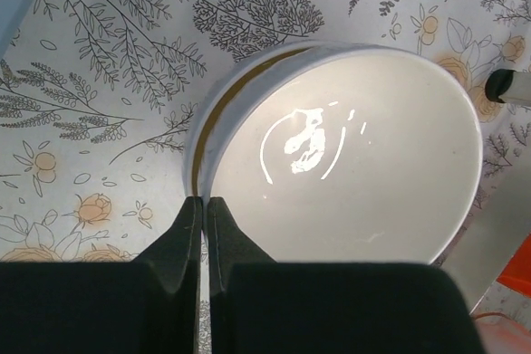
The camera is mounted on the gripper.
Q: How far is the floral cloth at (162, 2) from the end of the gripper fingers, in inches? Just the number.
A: 4.4
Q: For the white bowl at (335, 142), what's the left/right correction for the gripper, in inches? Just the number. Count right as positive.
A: 2.4
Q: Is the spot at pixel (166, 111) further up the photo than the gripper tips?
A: yes
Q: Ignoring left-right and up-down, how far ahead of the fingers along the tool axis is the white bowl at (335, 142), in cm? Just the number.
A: 4.4
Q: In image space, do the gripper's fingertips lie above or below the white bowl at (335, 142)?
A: below
